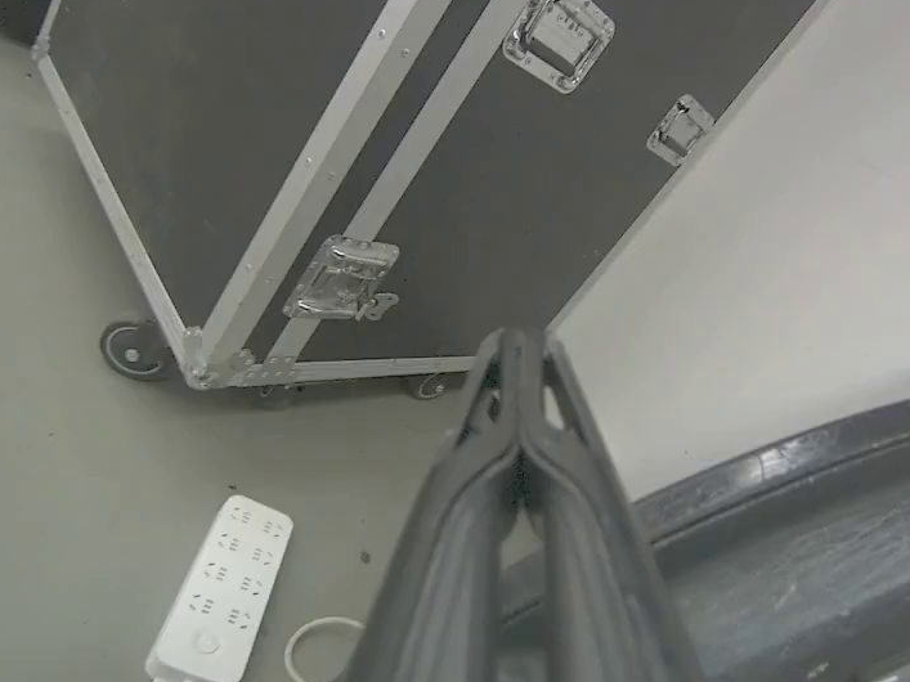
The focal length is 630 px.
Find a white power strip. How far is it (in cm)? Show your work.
Position in the image: (223, 595)
Edge pixels: (182, 586), (260, 623)
Size in the image = √((260 − 182)² + (623 − 586)²) = 86 px
Physical size ≈ 9.8 cm
Depth = focal length × physical size / size in the image = 630 × 9.8 / 86 = 71.8 cm
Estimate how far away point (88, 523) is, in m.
0.722
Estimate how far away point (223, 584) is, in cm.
73.2
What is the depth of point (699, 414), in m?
1.166
